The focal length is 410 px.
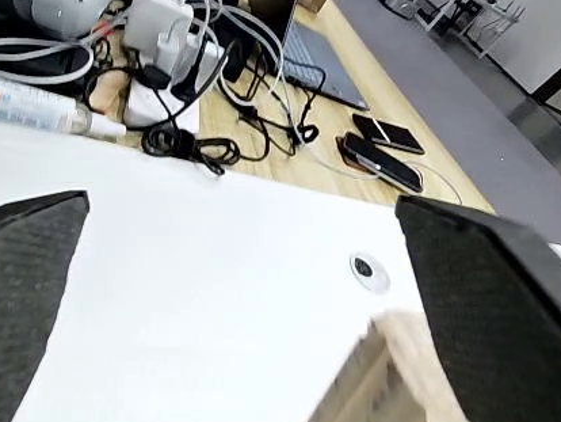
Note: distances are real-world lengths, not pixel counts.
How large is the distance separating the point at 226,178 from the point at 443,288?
45.7 cm

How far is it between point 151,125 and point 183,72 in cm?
8.8

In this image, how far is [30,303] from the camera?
7.1 cm

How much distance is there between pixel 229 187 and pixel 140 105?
0.149m

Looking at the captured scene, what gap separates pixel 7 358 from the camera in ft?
0.212

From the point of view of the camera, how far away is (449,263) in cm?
8.1

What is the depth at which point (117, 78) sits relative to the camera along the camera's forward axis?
53.6 centimetres

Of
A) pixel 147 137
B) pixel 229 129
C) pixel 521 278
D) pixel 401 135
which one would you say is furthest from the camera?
pixel 401 135

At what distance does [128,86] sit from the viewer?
53.6 cm

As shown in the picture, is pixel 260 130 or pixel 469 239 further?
pixel 260 130

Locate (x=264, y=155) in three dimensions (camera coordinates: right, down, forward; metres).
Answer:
(-0.024, -0.085, 0.616)

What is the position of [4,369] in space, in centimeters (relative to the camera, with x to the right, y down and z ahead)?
(-4.5, 2.6, 6.4)

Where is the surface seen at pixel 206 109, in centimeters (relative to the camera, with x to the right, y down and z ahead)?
(-11.5, -15.8, 62.0)

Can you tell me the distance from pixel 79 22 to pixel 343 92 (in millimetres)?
588

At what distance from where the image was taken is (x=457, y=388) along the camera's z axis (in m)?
0.079

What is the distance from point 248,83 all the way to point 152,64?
245 millimetres

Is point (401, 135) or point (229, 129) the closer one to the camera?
point (229, 129)

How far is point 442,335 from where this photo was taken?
0.084 metres

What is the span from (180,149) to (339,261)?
24.7cm

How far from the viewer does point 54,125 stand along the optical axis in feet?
1.338

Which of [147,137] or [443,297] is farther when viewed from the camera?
[147,137]

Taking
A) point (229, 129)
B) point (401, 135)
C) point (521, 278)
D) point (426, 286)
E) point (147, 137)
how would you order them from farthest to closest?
point (401, 135) > point (229, 129) > point (147, 137) > point (426, 286) > point (521, 278)

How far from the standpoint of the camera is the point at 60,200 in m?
0.083
